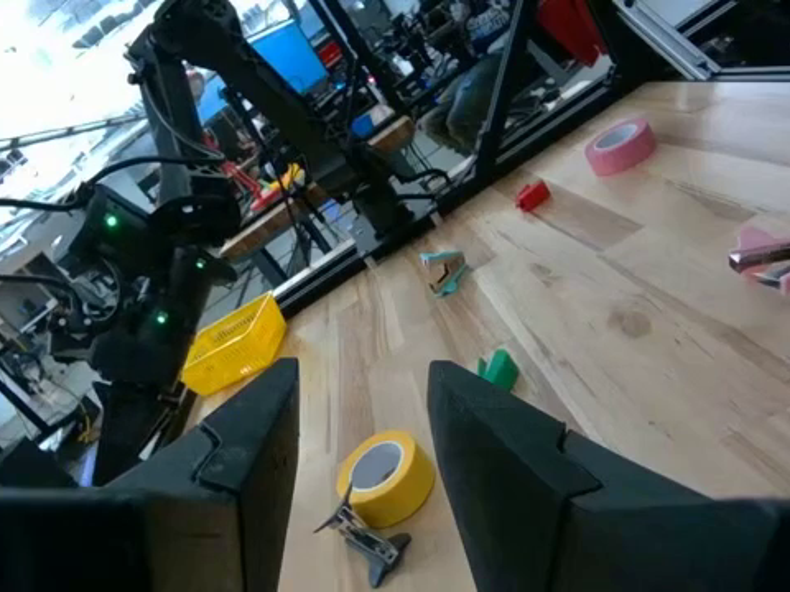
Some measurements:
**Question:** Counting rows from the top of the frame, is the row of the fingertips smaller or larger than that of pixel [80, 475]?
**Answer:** Smaller.

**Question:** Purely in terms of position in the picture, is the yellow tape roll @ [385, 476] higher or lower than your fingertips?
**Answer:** Lower.

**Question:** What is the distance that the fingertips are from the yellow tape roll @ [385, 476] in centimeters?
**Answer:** 25.4 centimeters.

